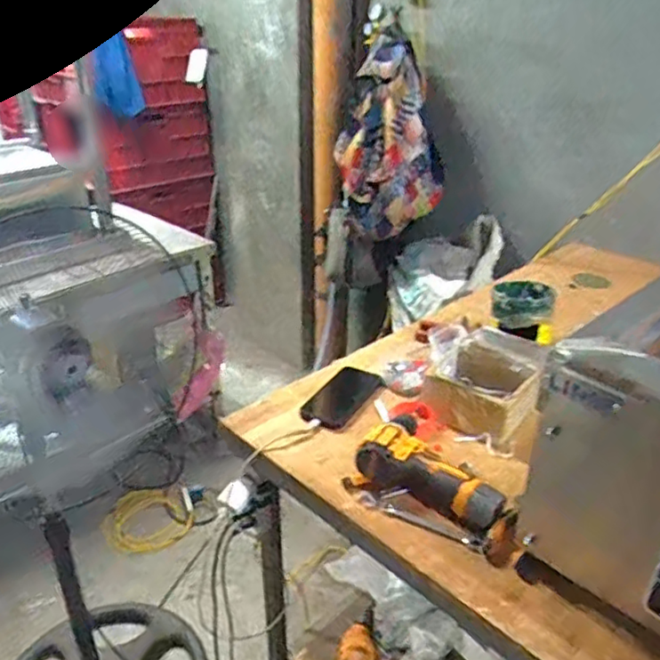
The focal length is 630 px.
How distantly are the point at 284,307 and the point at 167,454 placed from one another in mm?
755

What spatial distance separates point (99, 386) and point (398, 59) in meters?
1.288

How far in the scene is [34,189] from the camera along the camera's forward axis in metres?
1.770

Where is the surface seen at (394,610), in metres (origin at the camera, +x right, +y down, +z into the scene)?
(0.141, 0.612, 1.363)

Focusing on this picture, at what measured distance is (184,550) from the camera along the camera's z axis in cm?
182.2

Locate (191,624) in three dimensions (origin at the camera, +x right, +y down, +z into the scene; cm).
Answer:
(-34.9, 74.4, 157.9)

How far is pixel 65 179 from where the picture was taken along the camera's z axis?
5.724 feet

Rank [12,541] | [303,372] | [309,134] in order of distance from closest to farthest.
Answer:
[12,541] → [309,134] → [303,372]

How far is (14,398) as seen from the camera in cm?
184.9

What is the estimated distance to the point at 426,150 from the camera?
1.654 m

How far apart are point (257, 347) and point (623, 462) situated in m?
2.100

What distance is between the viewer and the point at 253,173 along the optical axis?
2319mm

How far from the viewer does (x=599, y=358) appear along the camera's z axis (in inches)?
24.52

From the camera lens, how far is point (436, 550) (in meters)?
0.792

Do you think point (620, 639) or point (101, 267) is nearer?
point (620, 639)

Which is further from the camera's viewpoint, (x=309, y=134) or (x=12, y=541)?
(x=309, y=134)

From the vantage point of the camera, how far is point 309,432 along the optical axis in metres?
0.997

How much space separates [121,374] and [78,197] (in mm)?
553

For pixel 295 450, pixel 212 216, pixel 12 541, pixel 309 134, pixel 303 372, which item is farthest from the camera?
pixel 212 216

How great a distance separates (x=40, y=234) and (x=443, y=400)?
1277 millimetres

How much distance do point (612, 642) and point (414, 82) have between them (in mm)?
1379

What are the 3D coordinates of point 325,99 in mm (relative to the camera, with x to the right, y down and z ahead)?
(-13, -739, 2003)
